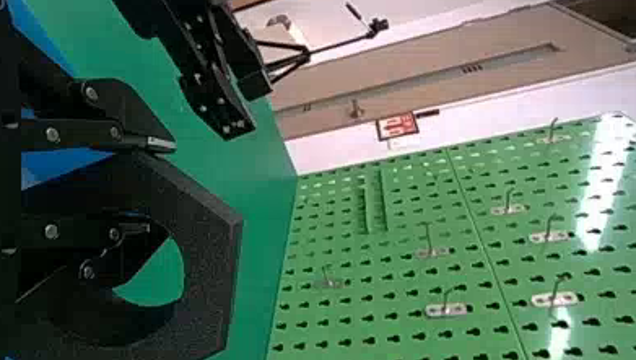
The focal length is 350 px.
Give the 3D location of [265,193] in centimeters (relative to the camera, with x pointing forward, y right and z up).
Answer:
(97.5, -14.4, -3.7)

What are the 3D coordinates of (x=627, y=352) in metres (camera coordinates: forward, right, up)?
(0.567, 0.504, -0.281)

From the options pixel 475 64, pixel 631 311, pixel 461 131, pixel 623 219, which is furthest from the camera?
pixel 475 64

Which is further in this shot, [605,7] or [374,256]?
[605,7]

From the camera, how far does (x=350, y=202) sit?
105.7cm

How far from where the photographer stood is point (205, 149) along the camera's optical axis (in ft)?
2.499

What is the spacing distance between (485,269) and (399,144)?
77.0 centimetres

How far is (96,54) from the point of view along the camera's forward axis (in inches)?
21.28

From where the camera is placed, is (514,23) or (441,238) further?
(514,23)

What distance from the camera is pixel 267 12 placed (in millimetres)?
2965

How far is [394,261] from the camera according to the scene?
2.757ft

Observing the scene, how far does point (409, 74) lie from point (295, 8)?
1.476 metres

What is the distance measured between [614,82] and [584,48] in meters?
0.369

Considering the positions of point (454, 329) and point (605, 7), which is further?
point (605, 7)

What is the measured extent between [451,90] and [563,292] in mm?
1192

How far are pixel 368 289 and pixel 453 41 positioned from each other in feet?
6.065

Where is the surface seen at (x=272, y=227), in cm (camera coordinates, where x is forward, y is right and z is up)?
(94.8, -12.3, -12.8)

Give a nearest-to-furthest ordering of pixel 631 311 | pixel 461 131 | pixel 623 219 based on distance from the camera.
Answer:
pixel 631 311 < pixel 623 219 < pixel 461 131

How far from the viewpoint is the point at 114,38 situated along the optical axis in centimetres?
58.7

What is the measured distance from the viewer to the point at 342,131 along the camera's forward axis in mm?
1675

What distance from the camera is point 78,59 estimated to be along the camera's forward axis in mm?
507

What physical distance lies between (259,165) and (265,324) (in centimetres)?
42.4

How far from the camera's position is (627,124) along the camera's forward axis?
3.201 ft
